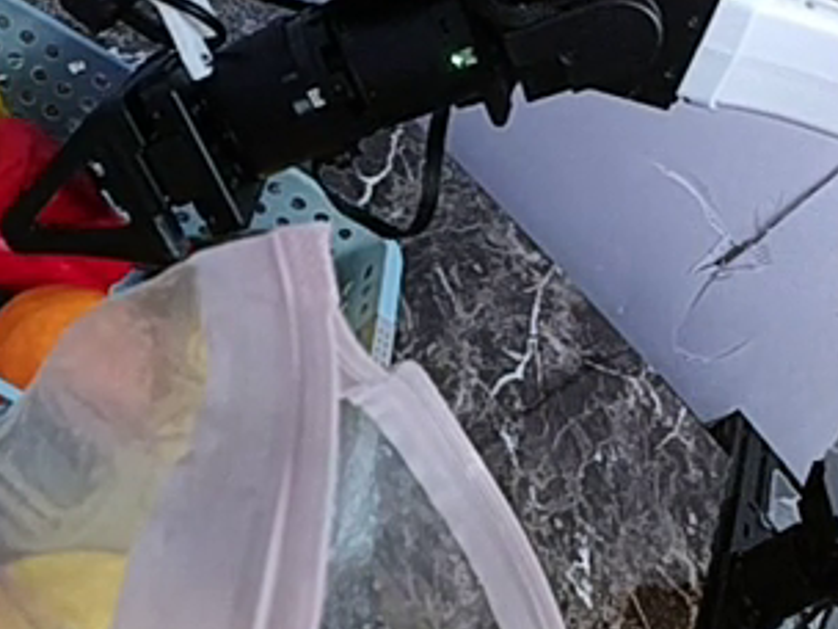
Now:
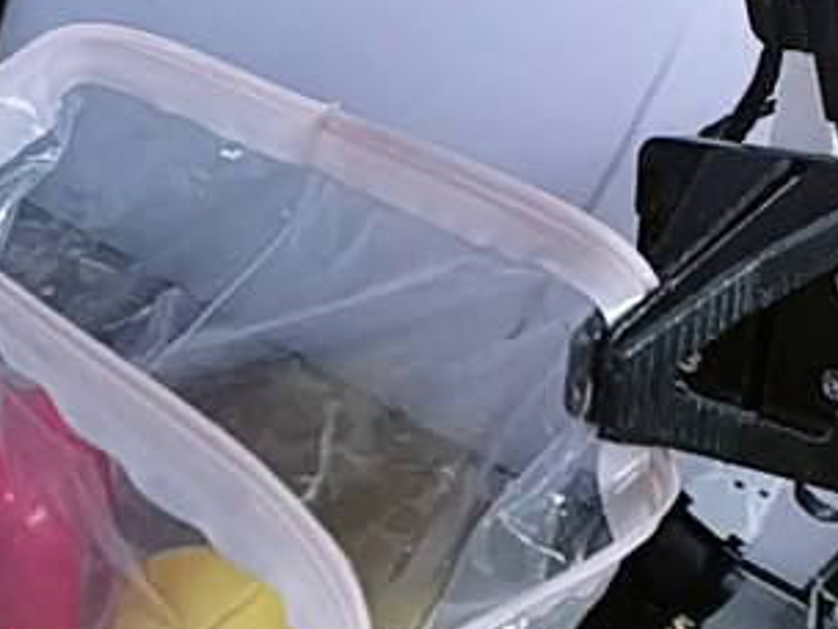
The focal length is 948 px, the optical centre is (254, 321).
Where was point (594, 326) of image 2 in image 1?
moved
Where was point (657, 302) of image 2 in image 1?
moved
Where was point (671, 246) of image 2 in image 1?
moved
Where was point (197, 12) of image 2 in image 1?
out of view
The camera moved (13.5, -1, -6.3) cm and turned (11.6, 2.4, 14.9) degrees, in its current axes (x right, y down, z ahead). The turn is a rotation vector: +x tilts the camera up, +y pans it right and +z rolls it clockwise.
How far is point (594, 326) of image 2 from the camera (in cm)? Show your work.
Match in image 1: it moved, so can't triangulate
Depth: about 14.8 cm
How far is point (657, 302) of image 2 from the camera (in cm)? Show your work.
Match in image 1: it moved, so can't triangulate
Depth: about 14.9 cm
